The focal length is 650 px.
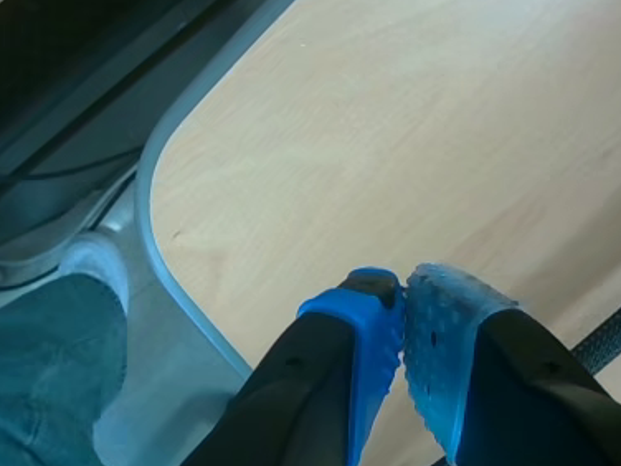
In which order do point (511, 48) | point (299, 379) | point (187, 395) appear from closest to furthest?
point (299, 379), point (511, 48), point (187, 395)

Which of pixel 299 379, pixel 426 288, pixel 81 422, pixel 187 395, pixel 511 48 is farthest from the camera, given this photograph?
pixel 187 395

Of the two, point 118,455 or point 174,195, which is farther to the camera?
point 118,455

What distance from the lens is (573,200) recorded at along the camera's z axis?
253mm

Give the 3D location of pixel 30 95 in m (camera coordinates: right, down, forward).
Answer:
(-0.176, -0.086, 0.422)

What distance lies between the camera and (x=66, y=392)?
0.694m

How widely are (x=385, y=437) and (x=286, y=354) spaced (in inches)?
7.70

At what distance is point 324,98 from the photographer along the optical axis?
248mm

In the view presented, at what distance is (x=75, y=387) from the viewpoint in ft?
2.357

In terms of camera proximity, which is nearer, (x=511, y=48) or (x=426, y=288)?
(x=426, y=288)

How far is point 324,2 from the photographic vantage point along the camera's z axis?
241 millimetres

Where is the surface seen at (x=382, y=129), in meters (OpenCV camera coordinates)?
(0.028, -0.039, 0.250)

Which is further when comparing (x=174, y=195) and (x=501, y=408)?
(x=174, y=195)

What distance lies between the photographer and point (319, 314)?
0.350 ft

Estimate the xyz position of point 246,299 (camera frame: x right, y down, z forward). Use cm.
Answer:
(-2.6, 2.7, 26.5)

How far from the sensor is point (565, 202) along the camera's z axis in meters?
0.253

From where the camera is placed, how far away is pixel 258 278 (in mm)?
263

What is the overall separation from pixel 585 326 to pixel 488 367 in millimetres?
188

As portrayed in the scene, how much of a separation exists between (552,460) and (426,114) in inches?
7.30

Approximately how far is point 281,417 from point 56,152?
0.484 meters

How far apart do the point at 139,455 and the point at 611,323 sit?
963mm

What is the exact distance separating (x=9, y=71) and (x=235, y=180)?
0.228m

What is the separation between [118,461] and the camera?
1054mm
